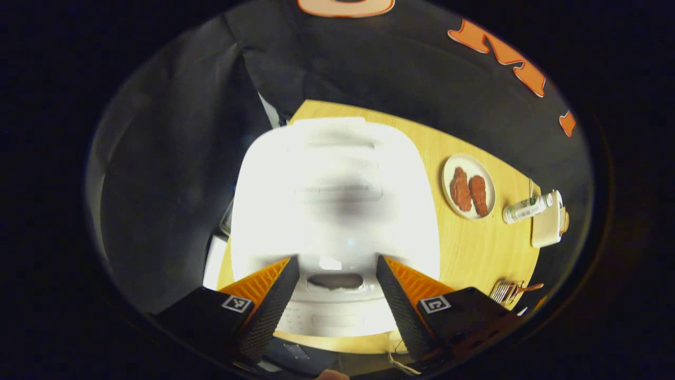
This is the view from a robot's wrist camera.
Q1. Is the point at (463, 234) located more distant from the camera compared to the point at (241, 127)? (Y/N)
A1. N

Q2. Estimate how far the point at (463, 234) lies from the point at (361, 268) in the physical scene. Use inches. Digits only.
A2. 13.7

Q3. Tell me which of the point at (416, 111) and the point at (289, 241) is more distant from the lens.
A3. point at (416, 111)

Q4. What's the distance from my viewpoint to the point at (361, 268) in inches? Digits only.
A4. 6.0

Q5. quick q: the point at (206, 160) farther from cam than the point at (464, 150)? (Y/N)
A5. Y

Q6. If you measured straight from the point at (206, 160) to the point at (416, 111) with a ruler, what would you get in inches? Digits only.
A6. 31.8

